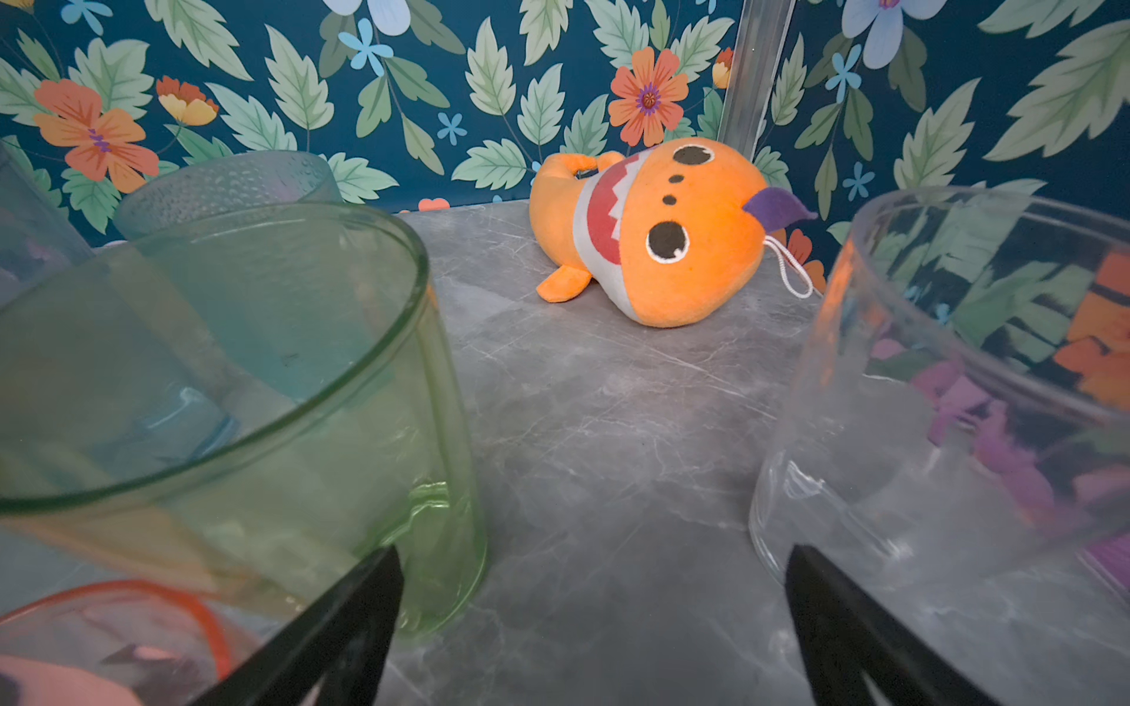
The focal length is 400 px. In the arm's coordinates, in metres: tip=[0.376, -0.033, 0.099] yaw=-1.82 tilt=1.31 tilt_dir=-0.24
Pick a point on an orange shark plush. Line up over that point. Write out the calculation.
Orange shark plush: pixel (661, 226)
Spot straight below the gripper: (588, 666)
Offset right in the image ≈ 0.043 m
Offset up in the image ≈ 0.174 m
Image right, in the arm's axes = (cos(yaw), sin(yaw)) = (cos(-1.82), sin(-1.82)) = (-0.247, -0.969)
Image up, in the arm's axes = (-sin(yaw), cos(yaw)) = (0.969, -0.247)
Move = offset right × image right + offset up × image up = 0.043 × (-0.247, -0.969) + 0.174 × (0.969, -0.247) = (0.158, -0.085) m
Goal = tip + move = (0.376, -0.033) + (0.158, -0.085) = (0.534, -0.118) m
Distance to move = √(0.158² + (-0.085)²) = 0.179 m
Lined up before moving (within 0.02 m)? 0.179 ≥ 0.02, so no
